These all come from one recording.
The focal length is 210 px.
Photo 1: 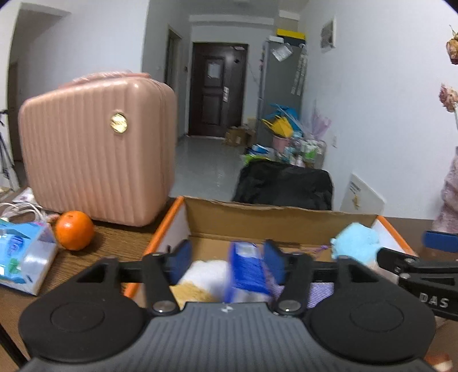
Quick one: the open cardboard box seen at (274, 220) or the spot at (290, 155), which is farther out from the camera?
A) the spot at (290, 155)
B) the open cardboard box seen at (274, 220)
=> A
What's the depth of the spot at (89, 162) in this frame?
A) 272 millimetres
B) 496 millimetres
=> A
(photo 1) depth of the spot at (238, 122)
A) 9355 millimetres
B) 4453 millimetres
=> B
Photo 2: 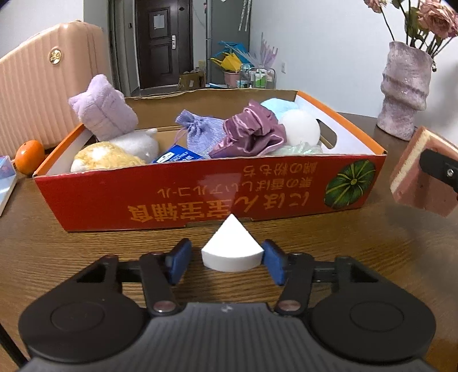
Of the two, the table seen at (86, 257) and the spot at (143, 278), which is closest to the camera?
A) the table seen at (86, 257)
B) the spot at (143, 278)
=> B
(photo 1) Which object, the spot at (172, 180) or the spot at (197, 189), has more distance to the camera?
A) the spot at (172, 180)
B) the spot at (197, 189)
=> B
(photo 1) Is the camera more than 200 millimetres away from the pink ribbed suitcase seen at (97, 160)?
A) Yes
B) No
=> A
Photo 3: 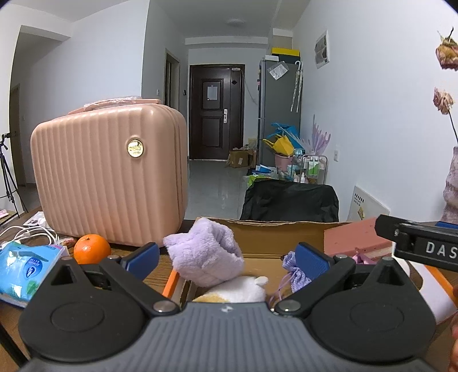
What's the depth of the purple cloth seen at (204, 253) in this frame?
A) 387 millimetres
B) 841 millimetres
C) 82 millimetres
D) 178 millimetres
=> D
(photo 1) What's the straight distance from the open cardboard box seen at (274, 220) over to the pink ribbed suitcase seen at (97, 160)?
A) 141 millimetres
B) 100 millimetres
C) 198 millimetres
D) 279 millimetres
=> D
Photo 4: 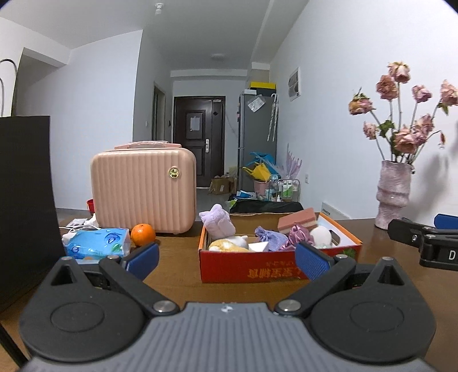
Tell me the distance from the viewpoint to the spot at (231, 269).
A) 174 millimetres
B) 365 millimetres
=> B
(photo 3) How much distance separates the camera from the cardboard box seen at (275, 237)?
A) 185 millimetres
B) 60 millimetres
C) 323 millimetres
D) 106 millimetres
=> C
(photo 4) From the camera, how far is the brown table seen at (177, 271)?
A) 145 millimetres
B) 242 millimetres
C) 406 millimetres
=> C
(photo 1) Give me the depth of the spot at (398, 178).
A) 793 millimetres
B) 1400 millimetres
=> A
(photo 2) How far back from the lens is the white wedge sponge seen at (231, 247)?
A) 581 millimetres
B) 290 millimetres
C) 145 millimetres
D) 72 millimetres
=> C
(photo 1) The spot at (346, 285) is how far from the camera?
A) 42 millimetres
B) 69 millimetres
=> B
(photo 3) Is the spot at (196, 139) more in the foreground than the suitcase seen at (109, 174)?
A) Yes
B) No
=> B
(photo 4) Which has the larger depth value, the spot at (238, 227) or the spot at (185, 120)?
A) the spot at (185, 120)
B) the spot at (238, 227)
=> A
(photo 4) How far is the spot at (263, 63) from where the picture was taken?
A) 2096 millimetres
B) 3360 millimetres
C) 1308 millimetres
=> B
